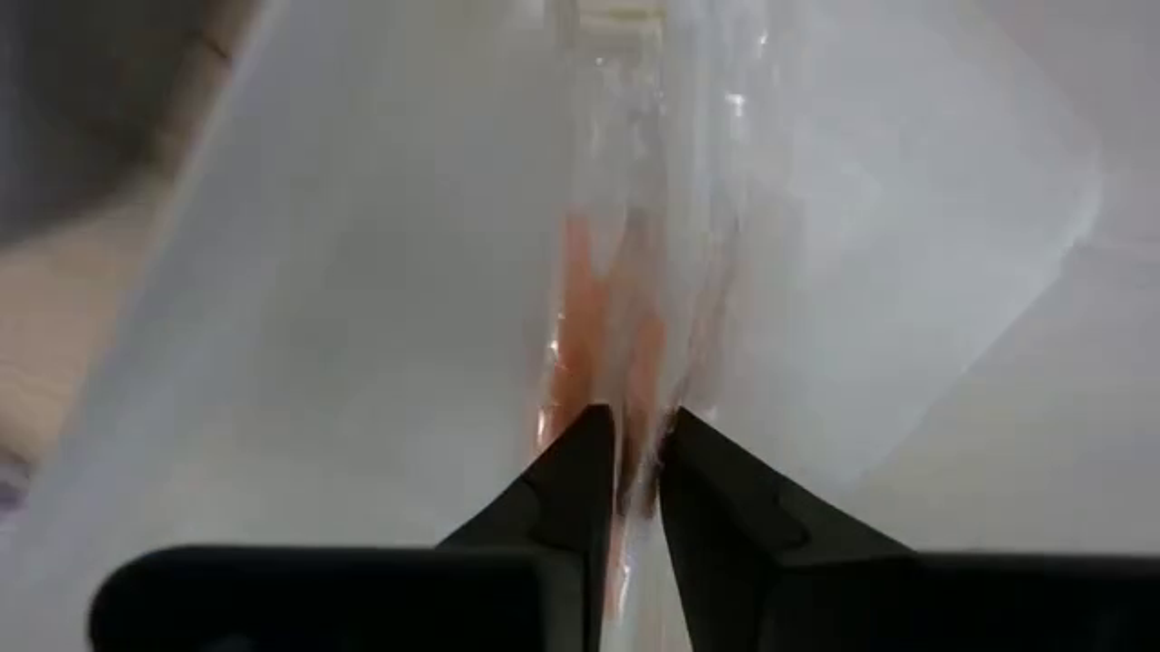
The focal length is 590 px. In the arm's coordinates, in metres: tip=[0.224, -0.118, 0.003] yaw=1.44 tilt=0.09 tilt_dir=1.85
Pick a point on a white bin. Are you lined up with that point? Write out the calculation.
White bin: at (345, 272)
Going straight down, the gripper lands at: (631, 413)
Error right in the image ≈ -0.054 m
Error up in the image ≈ 0.027 m
Image right, in the arm's axes = (cos(yaw), sin(yaw)) = (cos(1.44), sin(1.44)) = (0.130, 0.991)
Image up, in the arm's axes = (-sin(yaw), cos(yaw)) = (-0.991, 0.130)
Move = error right × image right + error up × image up = -0.054 × (0.130, 0.991) + 0.027 × (-0.991, 0.130) = (-0.034, -0.050) m
Goal = tip + move = (0.224, -0.118) + (-0.034, -0.050) = (0.190, -0.168) m
Length of the move = √((-0.034)² + (-0.050)²) = 0.060 m
Lined up (within 0.02 m)? 0.060 ≥ 0.02, so no
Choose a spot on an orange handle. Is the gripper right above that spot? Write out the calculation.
Orange handle: at (584, 310)
Going straight down, the gripper lands at: (631, 413)
Error right in the image ≈ -0.009 m
Error up in the image ≈ 0.020 m
Image right, in the arm's axes = (cos(yaw), sin(yaw)) = (cos(1.44), sin(1.44)) = (0.130, 0.991)
Image up, in the arm's axes = (-sin(yaw), cos(yaw)) = (-0.991, 0.130)
Move = error right × image right + error up × image up = -0.009 × (0.130, 0.991) + 0.020 × (-0.991, 0.130) = (-0.021, -0.006) m
Goal = tip + move = (0.224, -0.118) + (-0.021, -0.006) = (0.203, -0.124) m
Length of the move = √((-0.021)² + (-0.006)²) = 0.022 m
Lined up (within 0.02 m)? 0.022 ≥ 0.02, so no
